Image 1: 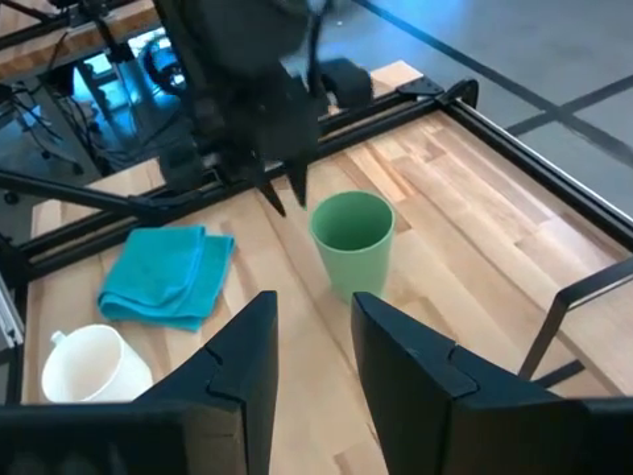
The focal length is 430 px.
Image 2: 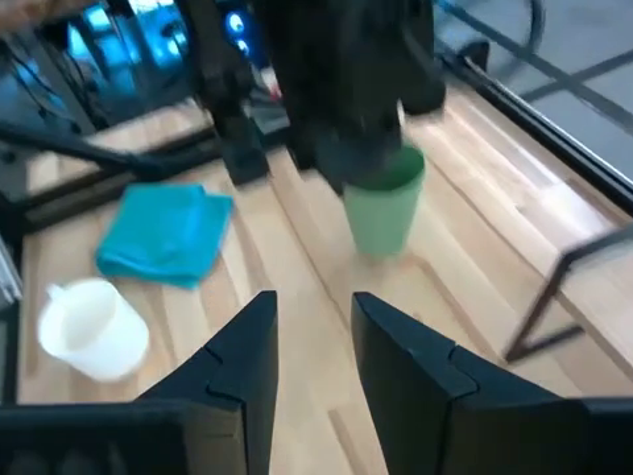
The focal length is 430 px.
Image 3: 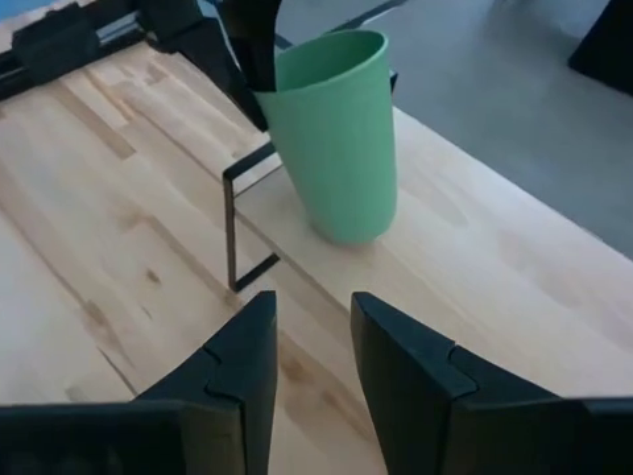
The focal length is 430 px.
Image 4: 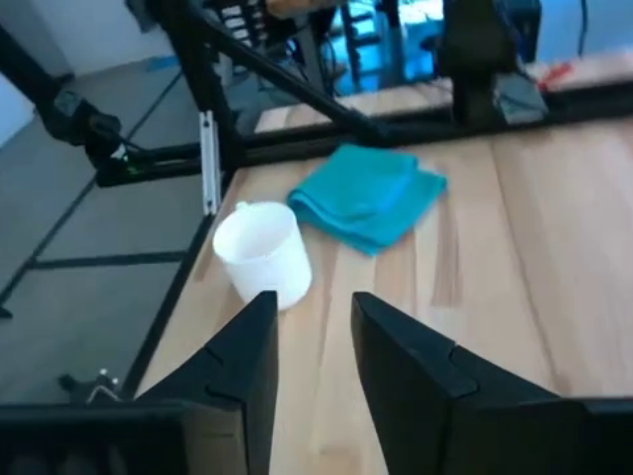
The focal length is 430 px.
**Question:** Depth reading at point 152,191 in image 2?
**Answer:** It's about 0.615 m away.

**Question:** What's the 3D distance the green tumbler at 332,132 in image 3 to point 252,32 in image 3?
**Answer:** My estimate is 0.067 m.

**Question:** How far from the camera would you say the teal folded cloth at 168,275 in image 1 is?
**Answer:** It's roughly 0.577 m from the lens.

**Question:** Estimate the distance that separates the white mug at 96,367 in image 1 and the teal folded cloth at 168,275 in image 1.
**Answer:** Best guess: 0.167 m.

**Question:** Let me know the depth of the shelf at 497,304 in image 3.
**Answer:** The depth is 0.311 m.

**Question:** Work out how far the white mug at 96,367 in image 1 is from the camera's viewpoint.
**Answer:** It's roughly 0.438 m from the lens.

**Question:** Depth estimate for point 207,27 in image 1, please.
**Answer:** The camera is 0.228 m from point 207,27 in image 1.

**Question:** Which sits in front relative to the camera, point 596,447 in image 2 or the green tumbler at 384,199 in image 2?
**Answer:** Point 596,447 in image 2, by the look of it.

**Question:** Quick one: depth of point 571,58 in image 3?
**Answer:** About 2.209 m.

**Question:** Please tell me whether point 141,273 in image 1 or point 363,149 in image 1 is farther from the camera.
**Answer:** Point 363,149 in image 1 is the farther one.

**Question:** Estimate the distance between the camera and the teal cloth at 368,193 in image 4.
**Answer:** 0.549 m, roughly.

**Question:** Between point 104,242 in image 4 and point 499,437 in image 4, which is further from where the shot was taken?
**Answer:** Point 104,242 in image 4, it's more distant.

